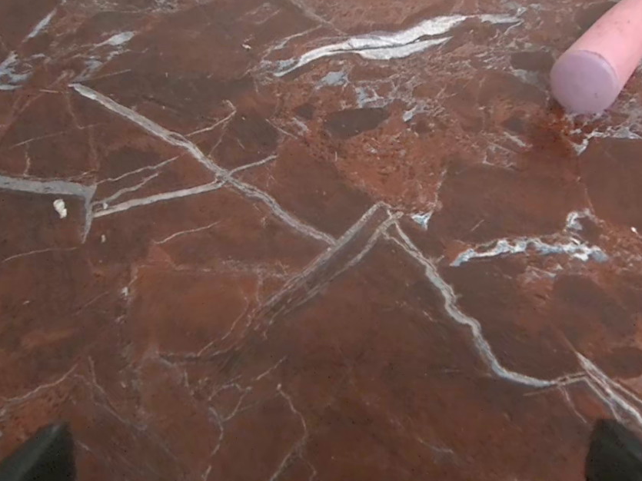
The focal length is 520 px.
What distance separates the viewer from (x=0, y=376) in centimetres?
17.5

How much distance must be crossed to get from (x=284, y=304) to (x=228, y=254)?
0.028 metres

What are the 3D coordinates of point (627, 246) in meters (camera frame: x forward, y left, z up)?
(0.188, -0.112, -0.001)

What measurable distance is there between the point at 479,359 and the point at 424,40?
142 millimetres

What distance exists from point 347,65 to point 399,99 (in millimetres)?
30

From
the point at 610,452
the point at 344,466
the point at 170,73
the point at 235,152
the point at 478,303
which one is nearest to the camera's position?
the point at 610,452

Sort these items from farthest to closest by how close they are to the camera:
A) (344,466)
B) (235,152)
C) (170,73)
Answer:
(170,73) → (235,152) → (344,466)

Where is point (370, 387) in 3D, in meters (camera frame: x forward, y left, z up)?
(0.170, -0.016, -0.041)

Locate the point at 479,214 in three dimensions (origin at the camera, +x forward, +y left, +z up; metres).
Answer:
(0.196, -0.060, 0.010)

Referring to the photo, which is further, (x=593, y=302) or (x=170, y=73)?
(x=170, y=73)

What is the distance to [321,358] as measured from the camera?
174 mm

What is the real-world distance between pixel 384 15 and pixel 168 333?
172 millimetres

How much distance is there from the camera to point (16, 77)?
23.5cm

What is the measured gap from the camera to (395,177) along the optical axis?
0.671ft

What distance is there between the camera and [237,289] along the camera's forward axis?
0.185 metres

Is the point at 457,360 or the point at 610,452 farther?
the point at 457,360

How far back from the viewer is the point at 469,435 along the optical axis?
0.535ft

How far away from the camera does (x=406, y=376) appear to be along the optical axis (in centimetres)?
17.1

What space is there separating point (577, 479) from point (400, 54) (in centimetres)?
16.9

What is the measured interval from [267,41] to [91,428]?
0.166 metres

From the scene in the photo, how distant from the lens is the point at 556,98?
0.203 m

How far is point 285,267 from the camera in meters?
0.188

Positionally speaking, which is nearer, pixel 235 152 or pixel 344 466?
pixel 344 466
